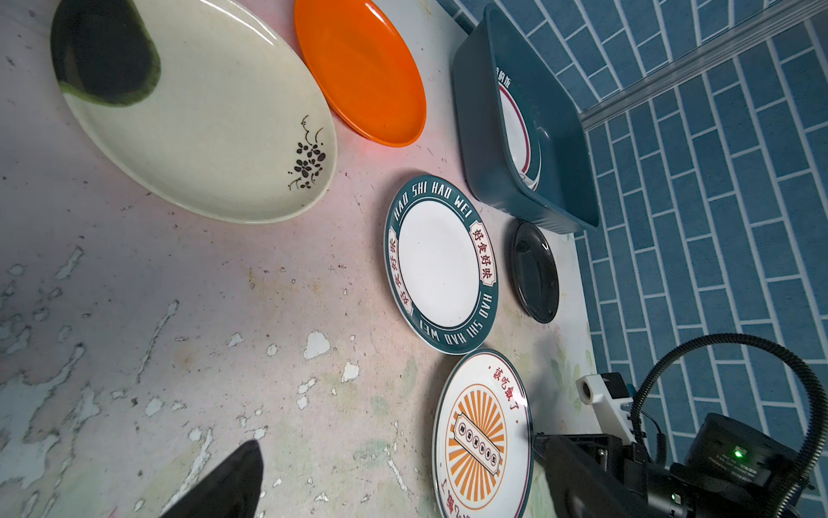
Would the fingertips undershoot the level of the cream plate at (217, 128) were the gripper moved 70 mm forward along its axis?
A. Yes
B. No
Answer: A
In the camera view, which way is the black plate at (533, 268) from the cream plate at (217, 128): left or right?
A. left
B. right
Answer: B
When the cream plate at (217, 128) is the comparison point, does the black plate at (533, 268) sit closer to the camera or farther from it?
A. closer
B. farther
Answer: B
To be placed on the black plate at (533, 268), does the cream plate at (217, 128) have to go down or up in the frame?
A. down
B. up
Answer: A
